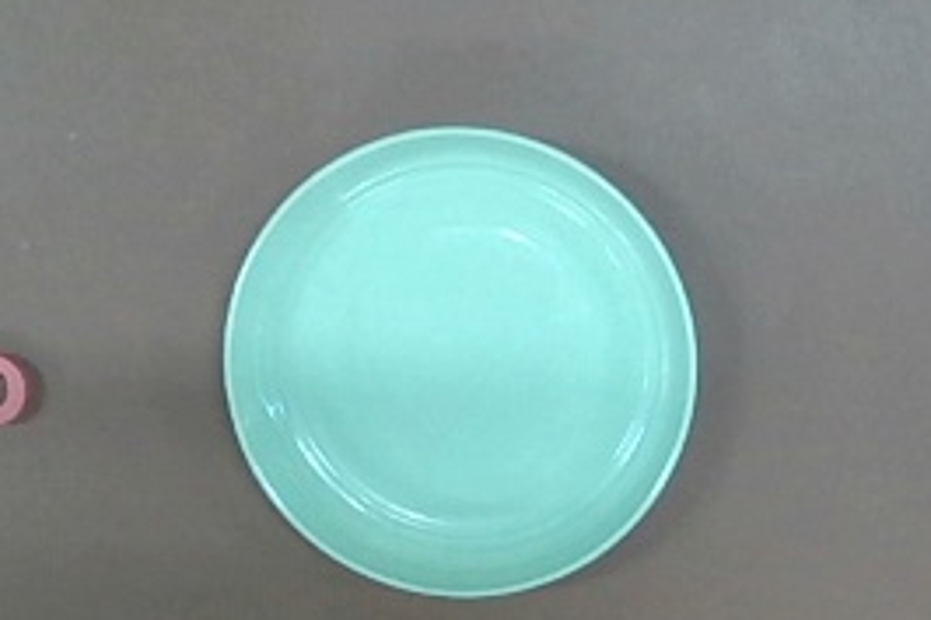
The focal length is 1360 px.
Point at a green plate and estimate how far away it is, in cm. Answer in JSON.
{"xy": [463, 359], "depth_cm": 58.9}
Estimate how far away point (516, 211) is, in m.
0.577
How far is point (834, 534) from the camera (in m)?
0.604
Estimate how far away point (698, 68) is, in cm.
56.9
